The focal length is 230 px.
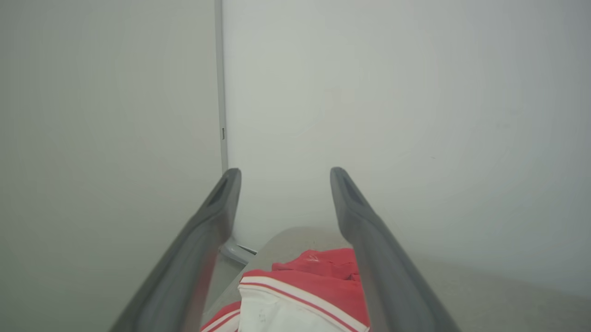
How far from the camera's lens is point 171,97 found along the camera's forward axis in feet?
1.89

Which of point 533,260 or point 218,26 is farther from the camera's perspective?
point 218,26

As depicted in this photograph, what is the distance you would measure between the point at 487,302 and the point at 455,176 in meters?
0.28

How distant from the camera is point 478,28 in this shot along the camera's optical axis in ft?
1.40

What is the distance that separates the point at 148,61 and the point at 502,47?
74.9 centimetres

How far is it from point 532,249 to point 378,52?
0.57m

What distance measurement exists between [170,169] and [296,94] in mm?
399

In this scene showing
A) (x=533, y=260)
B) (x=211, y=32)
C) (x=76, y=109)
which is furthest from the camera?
(x=211, y=32)

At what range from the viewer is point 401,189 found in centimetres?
57.5

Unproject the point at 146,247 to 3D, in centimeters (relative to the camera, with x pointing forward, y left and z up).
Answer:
(57.9, 38.6, -23.3)

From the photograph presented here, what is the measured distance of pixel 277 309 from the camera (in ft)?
0.88

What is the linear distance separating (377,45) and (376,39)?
0.01m

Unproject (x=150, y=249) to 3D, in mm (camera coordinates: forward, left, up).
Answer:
(589, 382, -242)

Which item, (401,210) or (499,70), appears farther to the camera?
(401,210)

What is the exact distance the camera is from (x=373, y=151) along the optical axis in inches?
22.83

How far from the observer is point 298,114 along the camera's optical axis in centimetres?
64.5

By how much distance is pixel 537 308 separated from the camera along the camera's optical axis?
11.91 inches

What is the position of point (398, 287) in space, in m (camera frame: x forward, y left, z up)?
(0.055, -0.026, -0.032)

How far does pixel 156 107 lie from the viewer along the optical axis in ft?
1.78

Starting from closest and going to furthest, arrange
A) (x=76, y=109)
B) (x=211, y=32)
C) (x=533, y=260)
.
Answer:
(x=76, y=109) < (x=533, y=260) < (x=211, y=32)

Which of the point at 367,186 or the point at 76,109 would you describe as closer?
the point at 76,109

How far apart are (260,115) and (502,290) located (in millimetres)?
664

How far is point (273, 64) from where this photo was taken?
0.64m
